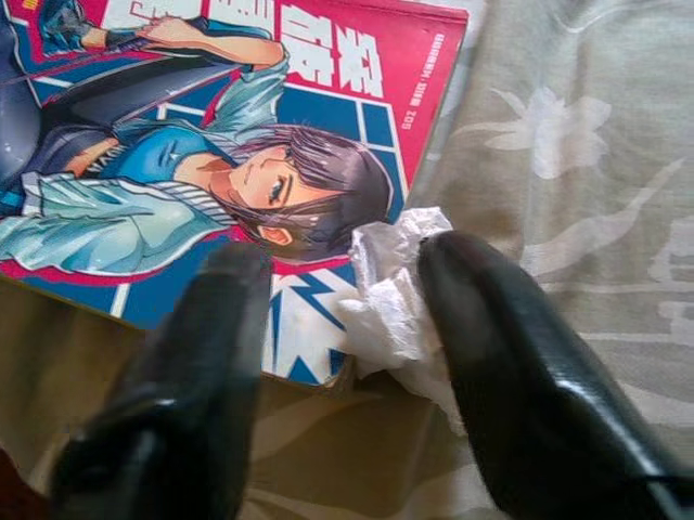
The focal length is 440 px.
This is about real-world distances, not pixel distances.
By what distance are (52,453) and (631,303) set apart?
0.195 meters

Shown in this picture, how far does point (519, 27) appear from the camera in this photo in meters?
0.165

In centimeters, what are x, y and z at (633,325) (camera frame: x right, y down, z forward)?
(8.4, 2.1, 12.6)

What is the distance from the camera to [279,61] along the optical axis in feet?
0.524

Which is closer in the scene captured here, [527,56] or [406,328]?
[406,328]

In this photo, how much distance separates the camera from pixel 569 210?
0.137 m

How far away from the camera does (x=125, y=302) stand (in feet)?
0.390

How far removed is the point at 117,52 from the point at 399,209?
0.130m

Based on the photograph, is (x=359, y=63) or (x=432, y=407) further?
(x=359, y=63)

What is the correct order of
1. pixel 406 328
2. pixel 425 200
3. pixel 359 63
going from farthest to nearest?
pixel 359 63
pixel 425 200
pixel 406 328

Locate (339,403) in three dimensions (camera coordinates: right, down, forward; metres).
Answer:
(-0.001, 0.042, 0.123)

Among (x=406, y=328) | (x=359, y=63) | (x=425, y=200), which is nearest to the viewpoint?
(x=406, y=328)

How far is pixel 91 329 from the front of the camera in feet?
0.456

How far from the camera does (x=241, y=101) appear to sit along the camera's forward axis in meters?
0.153

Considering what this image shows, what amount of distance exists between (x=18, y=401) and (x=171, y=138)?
105mm

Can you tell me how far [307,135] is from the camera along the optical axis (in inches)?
5.62

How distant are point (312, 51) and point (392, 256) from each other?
88 mm

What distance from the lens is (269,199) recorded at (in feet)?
0.434

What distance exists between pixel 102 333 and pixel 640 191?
0.177 metres

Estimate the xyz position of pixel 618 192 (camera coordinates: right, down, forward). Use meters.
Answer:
(0.088, -0.020, 0.139)

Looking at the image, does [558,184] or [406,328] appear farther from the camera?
[558,184]

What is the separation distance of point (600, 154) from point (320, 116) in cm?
9.4

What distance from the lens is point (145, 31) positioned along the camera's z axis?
173 mm
